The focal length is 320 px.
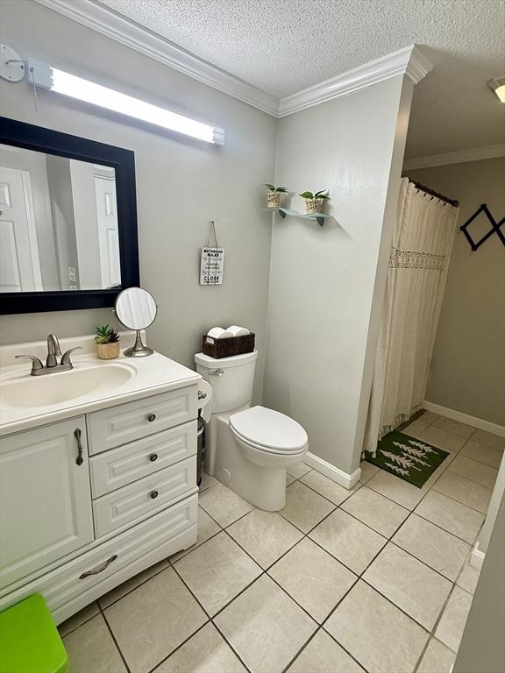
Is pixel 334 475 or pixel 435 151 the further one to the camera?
pixel 435 151

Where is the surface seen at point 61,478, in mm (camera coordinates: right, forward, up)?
(-637, 1079, -476)

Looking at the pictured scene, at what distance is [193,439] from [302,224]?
145 cm

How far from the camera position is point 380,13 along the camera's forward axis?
1.25 metres

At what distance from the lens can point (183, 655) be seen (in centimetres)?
114

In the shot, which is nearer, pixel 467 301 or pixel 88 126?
pixel 88 126

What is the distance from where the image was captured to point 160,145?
1621 millimetres

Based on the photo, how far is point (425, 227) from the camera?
93.5 inches

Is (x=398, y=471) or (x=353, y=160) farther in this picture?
(x=398, y=471)

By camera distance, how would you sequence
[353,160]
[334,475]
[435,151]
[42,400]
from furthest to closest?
[435,151] → [334,475] → [353,160] → [42,400]

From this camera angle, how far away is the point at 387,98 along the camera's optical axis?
1.59m

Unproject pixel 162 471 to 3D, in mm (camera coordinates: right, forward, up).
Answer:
(-376, 1351, -563)

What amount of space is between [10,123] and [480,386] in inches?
141

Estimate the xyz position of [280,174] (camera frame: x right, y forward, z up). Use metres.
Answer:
(0.19, 2.13, 1.07)

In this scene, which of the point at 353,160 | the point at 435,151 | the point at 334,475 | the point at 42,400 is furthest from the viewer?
the point at 435,151

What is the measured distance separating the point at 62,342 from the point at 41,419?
559mm

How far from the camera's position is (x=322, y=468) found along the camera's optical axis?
85.0 inches

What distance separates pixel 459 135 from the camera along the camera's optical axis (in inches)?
92.6

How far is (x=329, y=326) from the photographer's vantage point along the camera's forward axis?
6.59 feet

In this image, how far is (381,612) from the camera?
51.7 inches

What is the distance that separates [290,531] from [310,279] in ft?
4.75

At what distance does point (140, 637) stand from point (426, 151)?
363 cm

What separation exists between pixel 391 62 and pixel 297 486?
2.32 m
